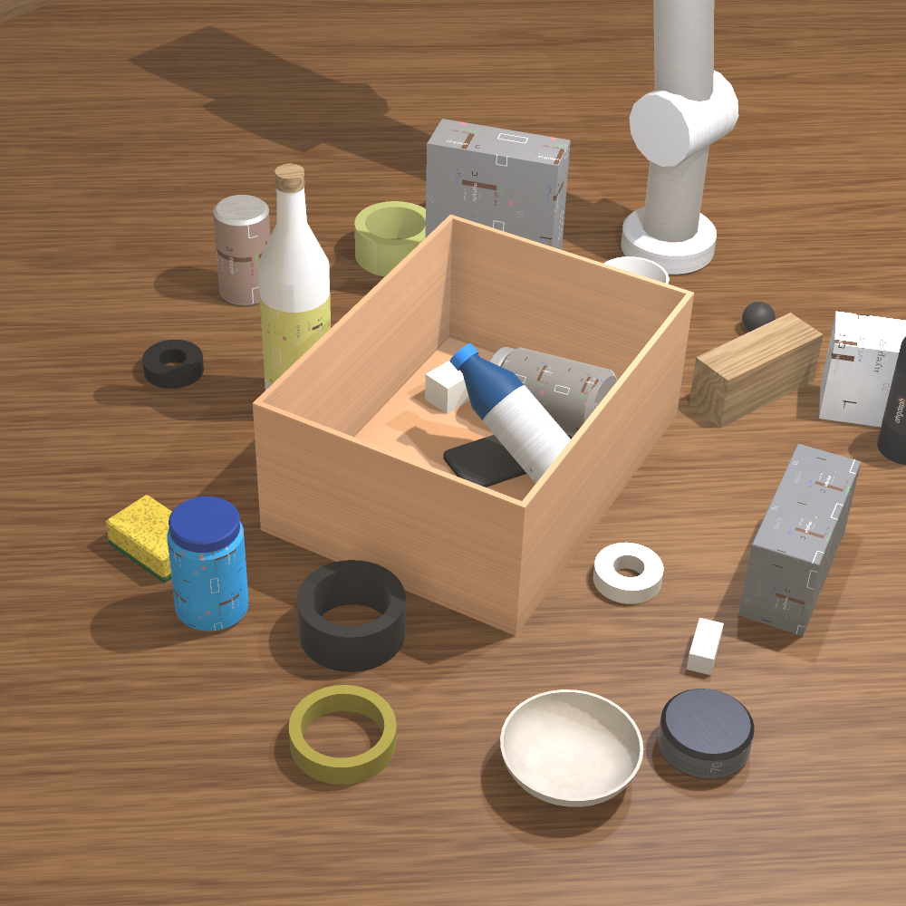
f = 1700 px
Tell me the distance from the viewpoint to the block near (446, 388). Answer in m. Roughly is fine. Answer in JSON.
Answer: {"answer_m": 1.9}
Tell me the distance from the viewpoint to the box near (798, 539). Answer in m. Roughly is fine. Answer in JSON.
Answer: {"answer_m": 1.6}
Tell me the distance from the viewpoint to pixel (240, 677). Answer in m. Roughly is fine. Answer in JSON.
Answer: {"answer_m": 1.6}
